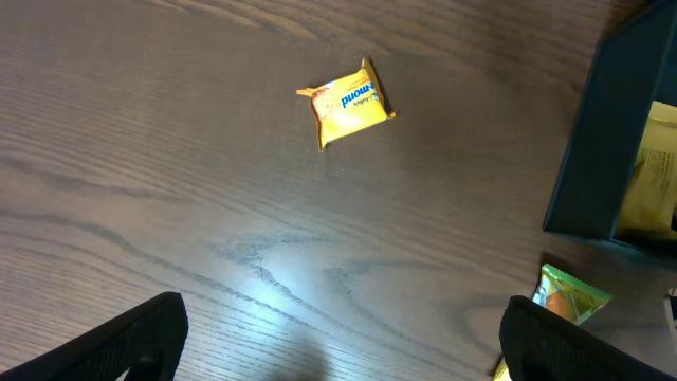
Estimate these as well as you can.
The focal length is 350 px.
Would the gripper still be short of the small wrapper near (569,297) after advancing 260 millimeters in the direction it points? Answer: Nope
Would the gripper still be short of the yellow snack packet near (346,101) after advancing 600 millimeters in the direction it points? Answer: Nope
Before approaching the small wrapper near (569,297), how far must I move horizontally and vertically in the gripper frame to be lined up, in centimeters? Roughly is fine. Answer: right: 19 and down: 13
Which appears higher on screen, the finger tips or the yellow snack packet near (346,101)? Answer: The yellow snack packet near (346,101)
